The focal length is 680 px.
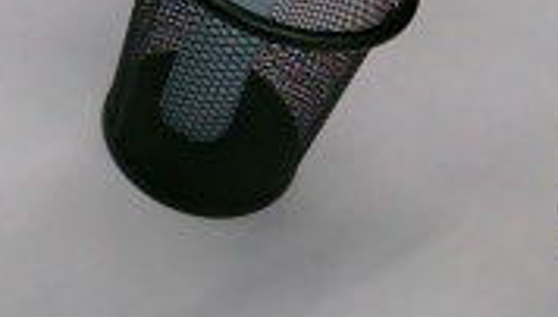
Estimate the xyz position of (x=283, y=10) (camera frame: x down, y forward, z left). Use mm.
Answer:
(-58, 265, -1)

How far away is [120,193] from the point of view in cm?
25.0

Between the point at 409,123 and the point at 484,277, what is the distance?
7.8 cm

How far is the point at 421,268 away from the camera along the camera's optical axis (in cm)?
28.2

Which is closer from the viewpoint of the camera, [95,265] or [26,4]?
[95,265]

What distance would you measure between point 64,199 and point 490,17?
0.936 ft

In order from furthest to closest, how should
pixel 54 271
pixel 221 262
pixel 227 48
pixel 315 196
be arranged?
pixel 315 196 > pixel 221 262 > pixel 54 271 > pixel 227 48

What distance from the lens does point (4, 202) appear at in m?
0.230

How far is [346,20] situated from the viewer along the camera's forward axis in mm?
252

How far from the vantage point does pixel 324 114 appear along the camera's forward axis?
9.24 inches

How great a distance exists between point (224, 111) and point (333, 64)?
38 millimetres

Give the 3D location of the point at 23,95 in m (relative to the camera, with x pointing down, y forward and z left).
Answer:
(-0.025, 0.260, 0.102)

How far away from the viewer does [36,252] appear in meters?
0.224

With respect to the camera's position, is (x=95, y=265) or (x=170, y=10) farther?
(x=95, y=265)

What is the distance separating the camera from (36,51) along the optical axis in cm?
27.5

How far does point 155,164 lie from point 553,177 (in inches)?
7.94

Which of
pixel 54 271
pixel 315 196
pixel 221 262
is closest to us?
pixel 54 271

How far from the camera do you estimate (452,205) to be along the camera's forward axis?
0.310m

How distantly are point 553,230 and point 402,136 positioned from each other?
0.249 ft

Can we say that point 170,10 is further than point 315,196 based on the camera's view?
No

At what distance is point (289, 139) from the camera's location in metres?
0.234

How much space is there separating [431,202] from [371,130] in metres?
0.041

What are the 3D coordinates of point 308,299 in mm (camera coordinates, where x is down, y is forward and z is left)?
(50, 253, -10)
